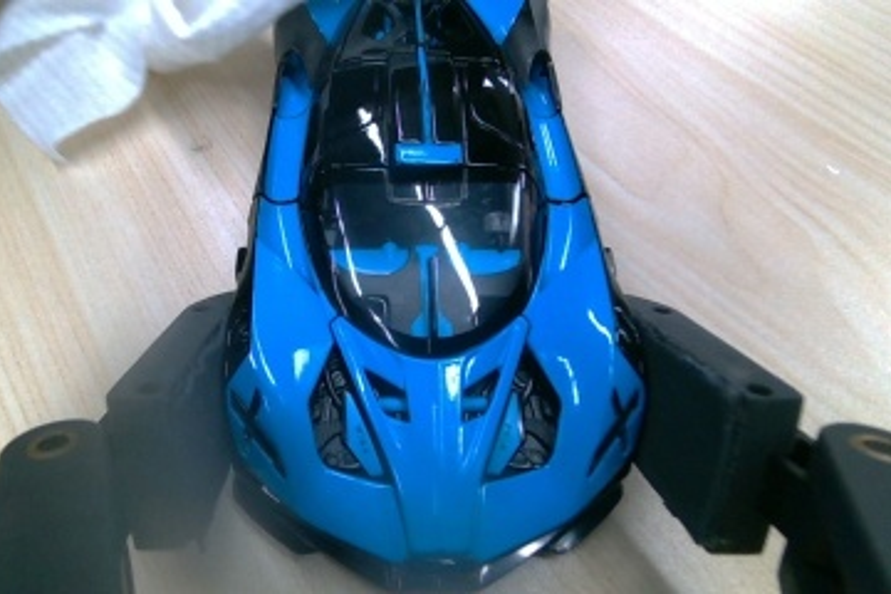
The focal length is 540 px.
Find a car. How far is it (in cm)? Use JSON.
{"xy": [436, 389], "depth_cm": 8.5}
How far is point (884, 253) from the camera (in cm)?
12.3
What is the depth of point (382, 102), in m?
0.10
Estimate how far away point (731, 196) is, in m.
0.13
